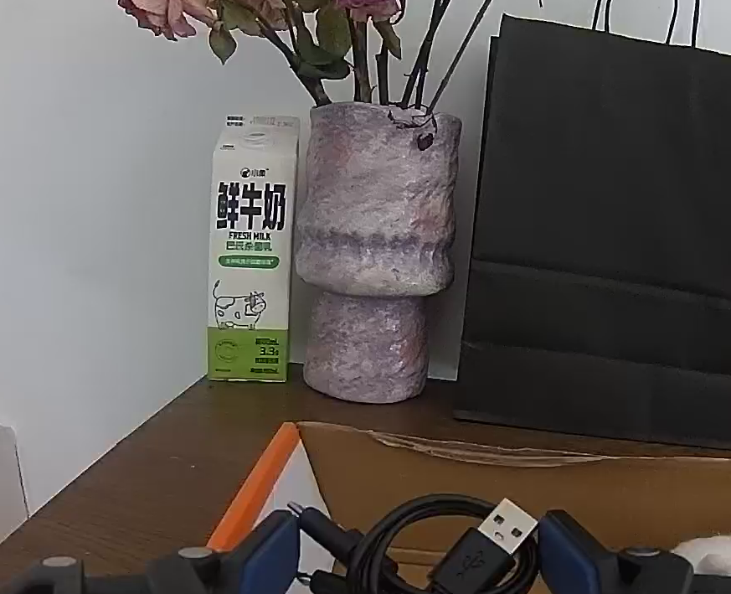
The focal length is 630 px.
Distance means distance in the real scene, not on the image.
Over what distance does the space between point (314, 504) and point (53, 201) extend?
562mm

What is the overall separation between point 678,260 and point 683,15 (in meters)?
0.257

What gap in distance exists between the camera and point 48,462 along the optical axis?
74.0cm

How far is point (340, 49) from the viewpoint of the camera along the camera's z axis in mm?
475

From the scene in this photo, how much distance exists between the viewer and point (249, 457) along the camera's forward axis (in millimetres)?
407

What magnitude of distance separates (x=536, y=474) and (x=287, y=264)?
1.028ft

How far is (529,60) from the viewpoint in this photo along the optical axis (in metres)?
0.455

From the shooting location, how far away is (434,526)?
0.958ft

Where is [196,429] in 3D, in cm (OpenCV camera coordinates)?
(-12.7, 9.6, 44.6)

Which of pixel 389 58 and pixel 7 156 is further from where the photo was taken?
pixel 7 156

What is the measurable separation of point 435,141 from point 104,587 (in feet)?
1.418

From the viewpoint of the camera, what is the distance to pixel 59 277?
0.683m

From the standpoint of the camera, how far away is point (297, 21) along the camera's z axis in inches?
18.26

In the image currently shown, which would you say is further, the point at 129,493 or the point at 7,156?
the point at 7,156

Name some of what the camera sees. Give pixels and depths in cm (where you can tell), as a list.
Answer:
- cardboard box [594, 480]: 27.7 cm
- coiled black USB cable [444, 564]

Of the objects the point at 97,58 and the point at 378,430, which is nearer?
the point at 378,430

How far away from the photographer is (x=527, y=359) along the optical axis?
18.85 inches

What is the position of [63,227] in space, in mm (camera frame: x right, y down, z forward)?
(-354, -88, 671)
